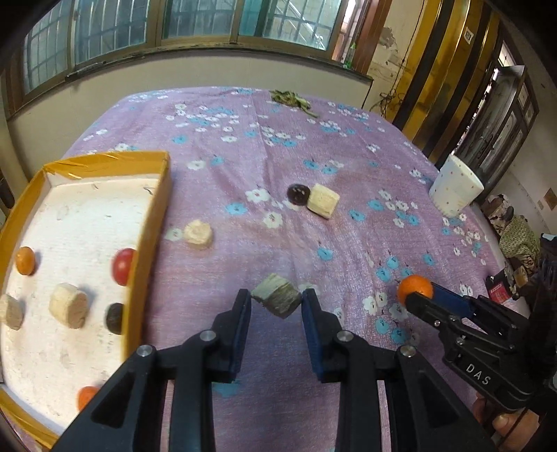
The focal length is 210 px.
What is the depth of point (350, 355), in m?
0.065
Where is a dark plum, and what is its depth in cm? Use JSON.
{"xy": [298, 193], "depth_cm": 23.9}
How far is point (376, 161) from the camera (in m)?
0.378
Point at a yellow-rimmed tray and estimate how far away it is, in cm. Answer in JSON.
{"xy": [153, 223], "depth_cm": 17.0}
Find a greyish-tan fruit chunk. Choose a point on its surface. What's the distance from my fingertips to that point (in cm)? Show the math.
Where the fingertips would meet: pixel (274, 295), depth ≈ 13.1 cm
Greyish-tan fruit chunk: pixel (277, 300), depth ≈ 10.9 cm
Ahead = object depth − fingertip depth = 10.9 − 13.1 = -2.2 cm
Right of the fingertips ≈ 0.1 cm
Down from the fingertips ≈ -0.3 cm
Straight-line distance = √(ahead² + right² + down²) = √((-2.2)² + 0.1² + (-0.3)²) = 2.2 cm
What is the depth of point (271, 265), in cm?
19.7
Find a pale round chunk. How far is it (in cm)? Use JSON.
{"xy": [197, 235], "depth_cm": 18.7}
